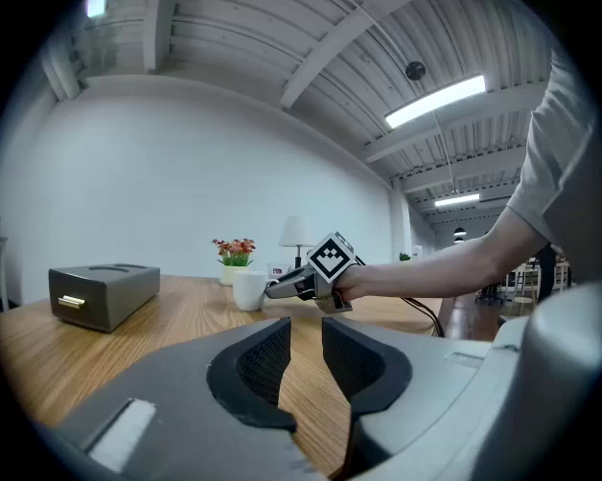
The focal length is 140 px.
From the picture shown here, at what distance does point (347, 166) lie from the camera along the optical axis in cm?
200.8

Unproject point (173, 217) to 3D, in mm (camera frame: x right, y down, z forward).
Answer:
(-1001, -180, 922)

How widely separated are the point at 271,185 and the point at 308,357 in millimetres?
1445

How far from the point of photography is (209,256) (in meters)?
1.06

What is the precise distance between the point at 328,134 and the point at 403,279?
221.0 cm

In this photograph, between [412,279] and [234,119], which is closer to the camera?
[412,279]

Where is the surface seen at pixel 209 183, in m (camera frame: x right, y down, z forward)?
(-0.783, -0.491, 1.075)

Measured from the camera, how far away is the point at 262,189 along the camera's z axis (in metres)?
1.32

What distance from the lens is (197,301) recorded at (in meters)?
0.29

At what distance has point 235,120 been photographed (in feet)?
3.92

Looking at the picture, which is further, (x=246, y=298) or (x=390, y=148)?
(x=390, y=148)

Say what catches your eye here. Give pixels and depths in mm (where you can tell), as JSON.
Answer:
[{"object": "white mug", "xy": [248, 290], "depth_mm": 282}, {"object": "grey box", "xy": [104, 292]}]

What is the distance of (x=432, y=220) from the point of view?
3660 mm

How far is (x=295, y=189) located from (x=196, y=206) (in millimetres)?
975

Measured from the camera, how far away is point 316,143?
173.1cm

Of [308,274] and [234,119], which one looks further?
[234,119]

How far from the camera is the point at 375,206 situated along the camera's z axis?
2.32 meters

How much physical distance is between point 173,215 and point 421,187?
396.4 centimetres
